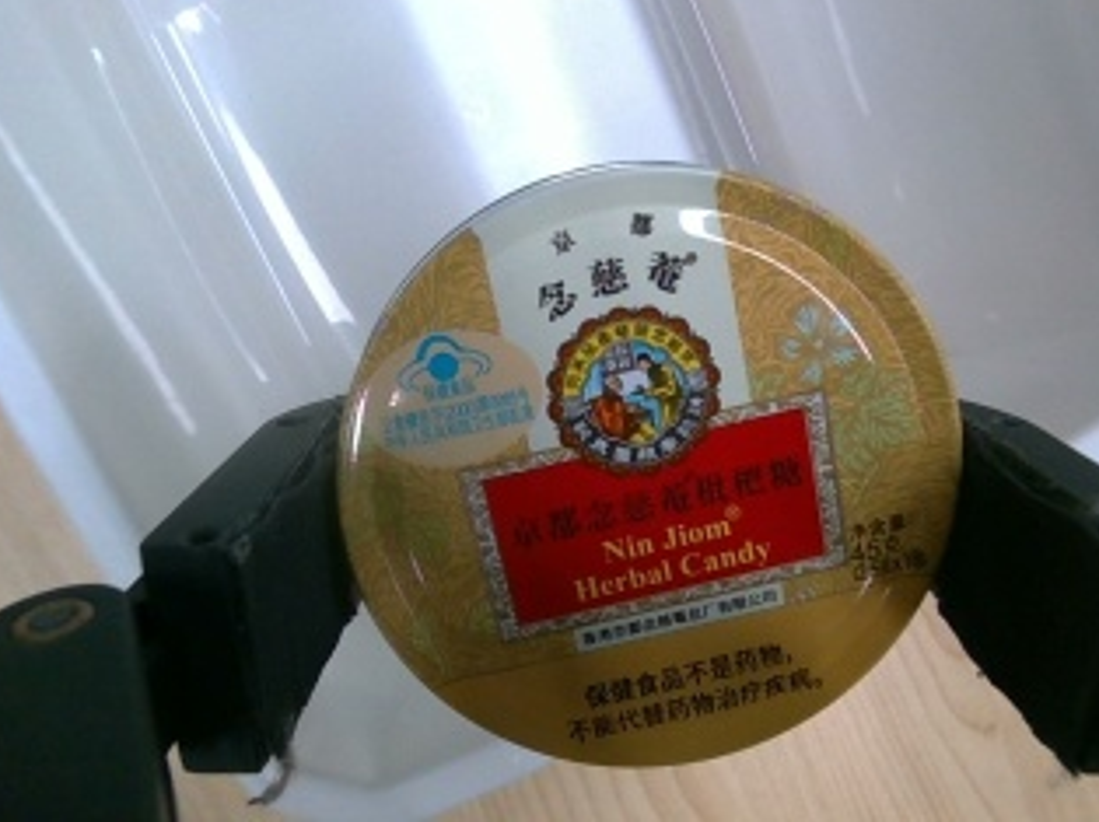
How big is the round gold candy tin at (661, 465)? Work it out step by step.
Real span ≈ 6.7 cm
Opposite edges: (341, 465), (957, 465)
Apparent span = 957 - 341 = 616 px
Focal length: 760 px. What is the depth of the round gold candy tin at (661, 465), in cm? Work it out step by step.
Distance = focal length · real span / apparent span = 760 · 6.7 / 616 = 8.3 cm
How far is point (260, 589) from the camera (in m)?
0.07
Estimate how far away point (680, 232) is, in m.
0.08
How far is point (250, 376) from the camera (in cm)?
22.3
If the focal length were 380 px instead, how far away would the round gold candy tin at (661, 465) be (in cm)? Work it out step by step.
Distance = focal length · real span / apparent span = 380 · 6.7 / 616 = 4.1 cm
